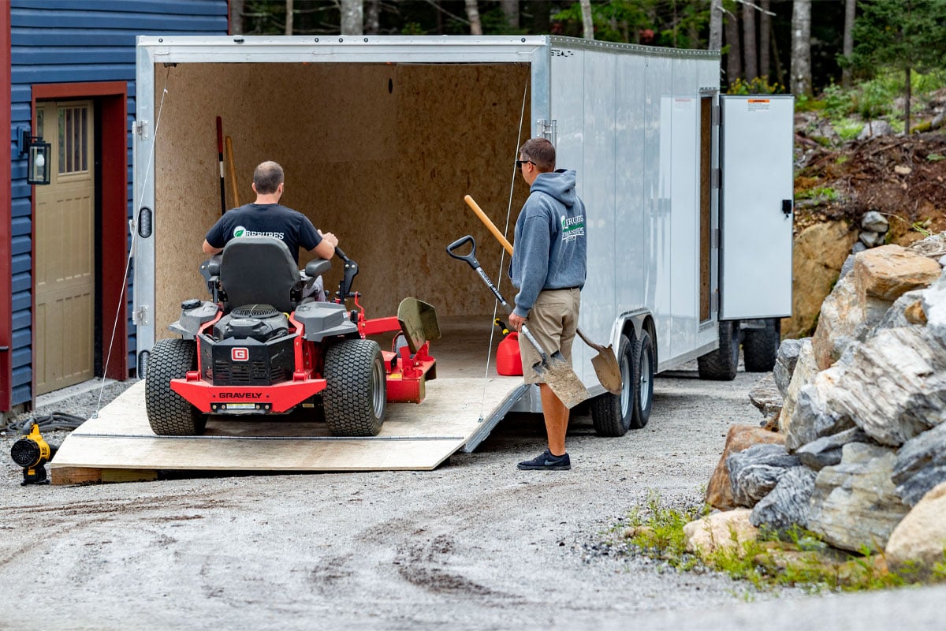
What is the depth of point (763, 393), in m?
15.12
